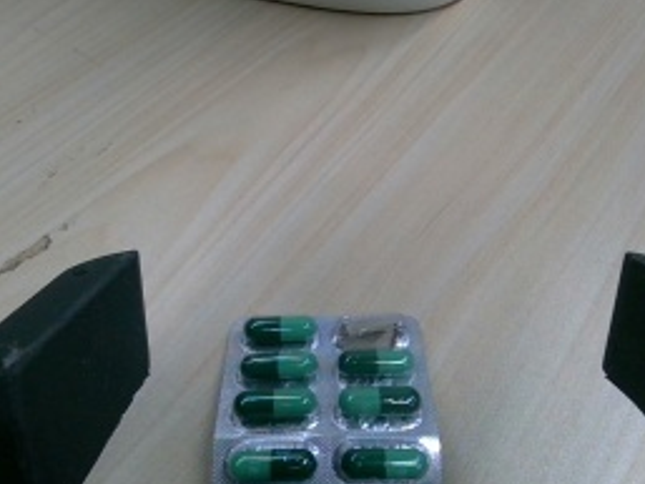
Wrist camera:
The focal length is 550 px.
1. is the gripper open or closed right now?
the gripper is open, with a wide gap between its two black fingers.
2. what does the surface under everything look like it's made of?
it looks like light wood or a wood-grain laminate.
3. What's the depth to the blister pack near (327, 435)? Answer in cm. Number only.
14.6
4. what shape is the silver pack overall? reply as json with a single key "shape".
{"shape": "rectangular"}
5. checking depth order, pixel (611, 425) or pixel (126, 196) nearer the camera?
pixel (611, 425)
